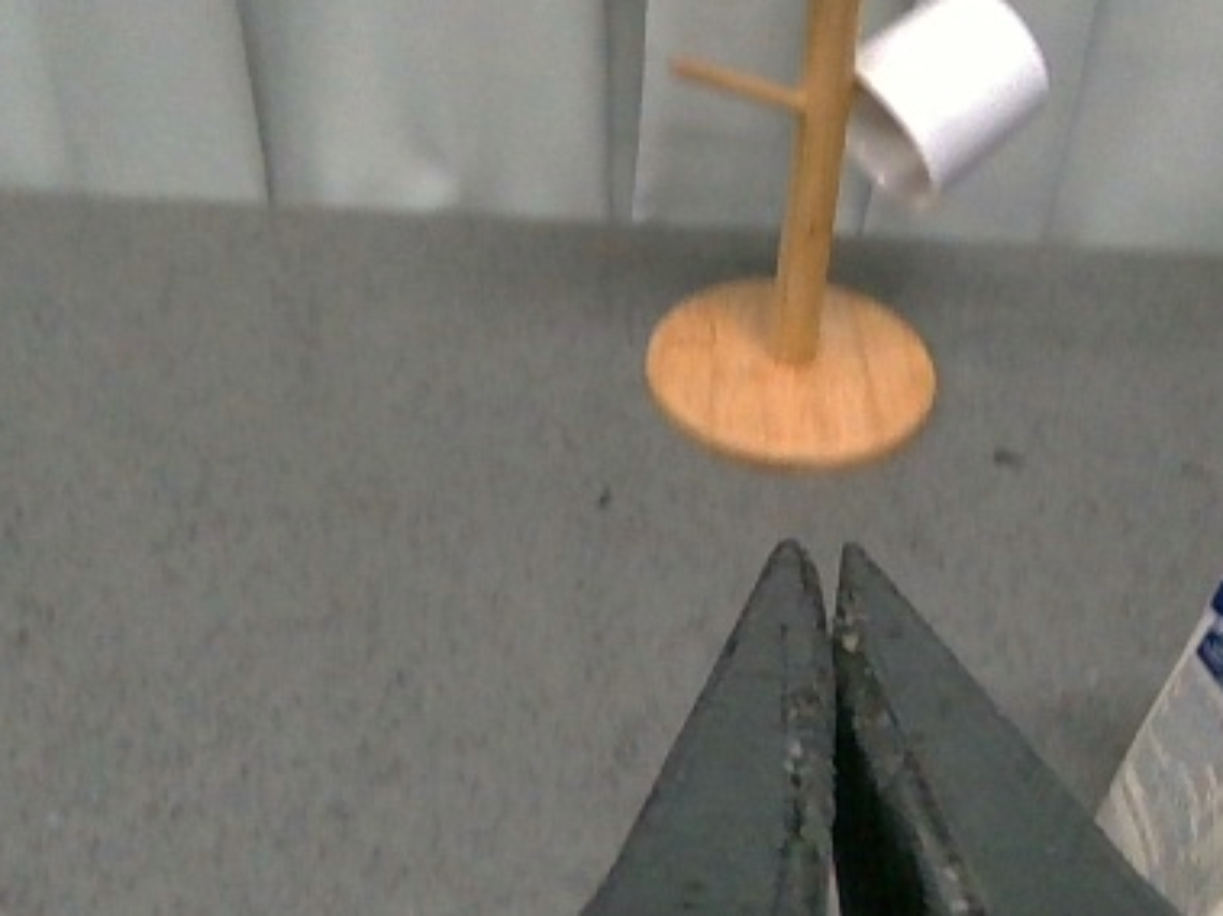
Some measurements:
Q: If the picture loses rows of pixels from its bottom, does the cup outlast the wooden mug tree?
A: Yes
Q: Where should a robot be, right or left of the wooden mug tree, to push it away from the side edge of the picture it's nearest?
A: Right
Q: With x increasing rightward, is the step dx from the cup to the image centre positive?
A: No
